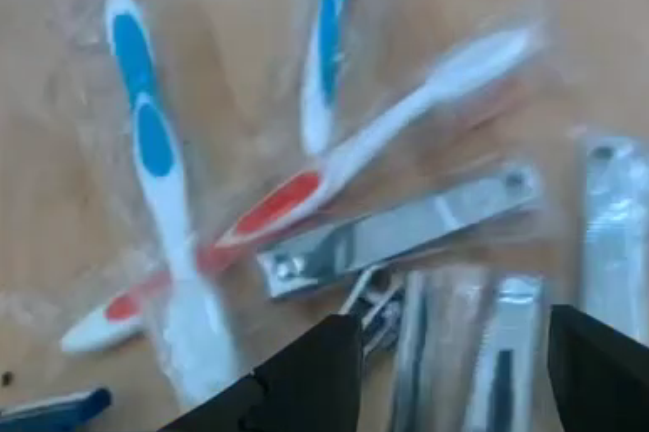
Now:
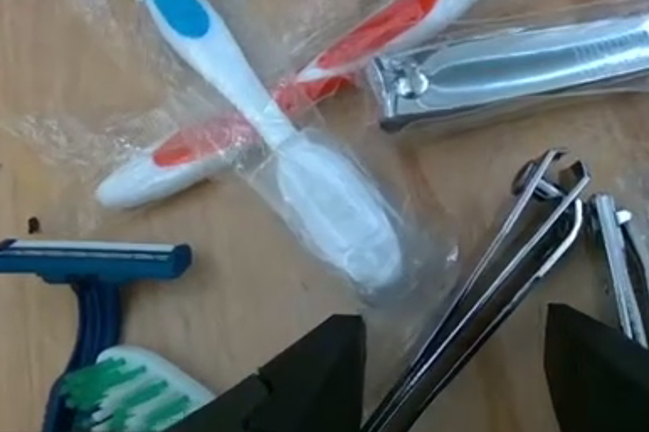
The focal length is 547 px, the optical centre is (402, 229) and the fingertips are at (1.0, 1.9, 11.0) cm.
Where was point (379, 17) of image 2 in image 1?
[275, 196]
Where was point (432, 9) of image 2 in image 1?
[314, 191]
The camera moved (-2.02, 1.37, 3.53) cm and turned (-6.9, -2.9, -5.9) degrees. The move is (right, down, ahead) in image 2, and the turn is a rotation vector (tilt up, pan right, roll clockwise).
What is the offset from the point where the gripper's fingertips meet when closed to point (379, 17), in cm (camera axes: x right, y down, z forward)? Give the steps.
Same point in image 1: (275, 196)
Lens distortion: small
Without the rotation = (275, 196) rotated by (6.9, 2.9, 5.9) degrees = (310, 118)
Shift in y = 118 - 17 = 101 px
Pixels from centre = 118 - 229 = -111 px
Depth = (focal length * move down - pixels from centre * move ahead) / shift = (547 * 1.37 - (-111) * 3.53) / 101 = (749.39 - (-391.83)) / 101 = 1141.22 / 101 = 11.3 cm
Right of the camera = (x - centre x) * depth / focal length = (379 - 402) * 11.3 / 547 = -0.5 cm
Down from the camera = (y - centre y) * depth / focal length = (17 - 229) * 11.3 / 547 = -4.4 cm
From the fingertips = (right, down, depth) - fingertips = (-0.5, -4.4, 11.3) - (1.0, 1.9, 11.0) = (-1.5, -6.3, 0.3) cm
Would the fingertips close on that exact spot? no
